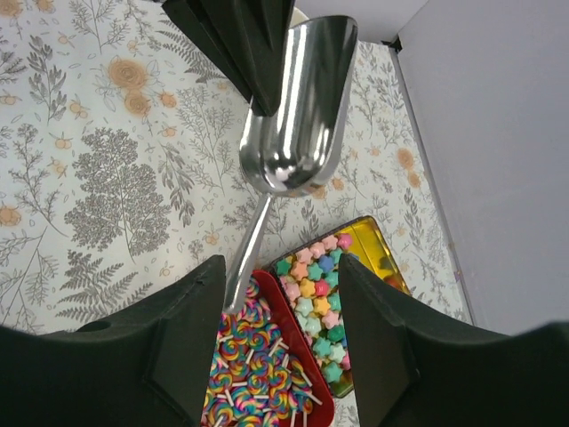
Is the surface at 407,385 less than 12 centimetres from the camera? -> Yes.
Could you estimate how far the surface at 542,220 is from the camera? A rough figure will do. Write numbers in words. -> Fifty centimetres.
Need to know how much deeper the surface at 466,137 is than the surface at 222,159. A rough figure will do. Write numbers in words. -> Fourteen centimetres.
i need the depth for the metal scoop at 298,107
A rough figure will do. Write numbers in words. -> Nineteen centimetres.
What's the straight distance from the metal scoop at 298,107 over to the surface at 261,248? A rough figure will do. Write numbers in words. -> Twenty-eight centimetres.
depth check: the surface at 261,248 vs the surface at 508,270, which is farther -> The surface at 508,270.
